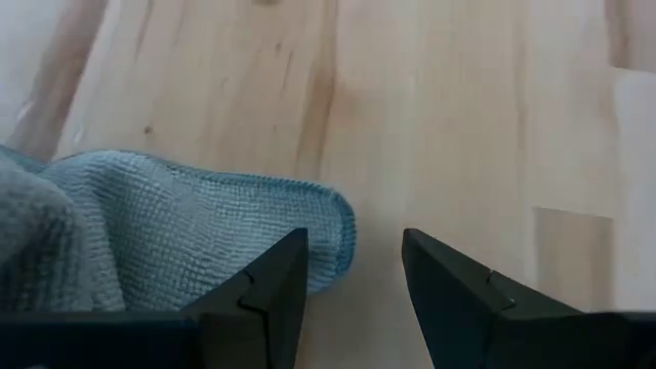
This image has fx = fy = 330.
In this image, the depth of point (34, 282) is roughly 8.9 cm.
The range from the camera to point (87, 166) is 11.0 cm.
Between point (18, 254) and point (608, 149), the one that lies farther from the camera is point (608, 149).
Point (605, 179) is at a depth of 13.1 cm.
The actual distance between point (34, 282) and point (338, 157) is close to 9.8 cm.
